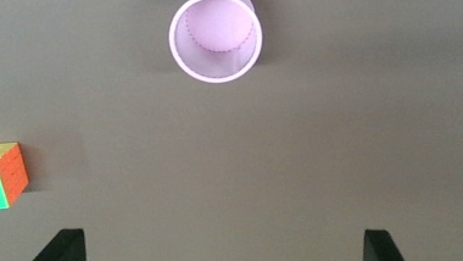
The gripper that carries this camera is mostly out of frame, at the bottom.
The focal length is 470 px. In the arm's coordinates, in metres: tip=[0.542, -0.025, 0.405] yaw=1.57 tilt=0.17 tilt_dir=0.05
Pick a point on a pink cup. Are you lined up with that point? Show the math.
Pink cup: pixel (215, 29)
Spot straight below the gripper: (241, 52)
Error right in the picture ~ -0.031 m
Error up in the picture ~ 0.021 m
Picture right, in the arm's axes = (cos(yaw), sin(yaw)) = (cos(1.57), sin(1.57)) = (0.001, 1.000)
Picture up, in the arm's axes = (-sin(yaw), cos(yaw)) = (-1.000, 0.001)
Move = error right * picture right + error up * picture up = -0.031 * (0.001, 1.000) + 0.021 * (-1.000, 0.001) = (-0.021, -0.031) m
New position = tip + move = (0.542, -0.025) + (-0.021, -0.031) = (0.521, -0.056) m
Distance to move = sqrt((-0.021)**2 + (-0.031)**2) = 0.037 m
Lined up (within 0.02 m)? 0.037 >= 0.02, so no
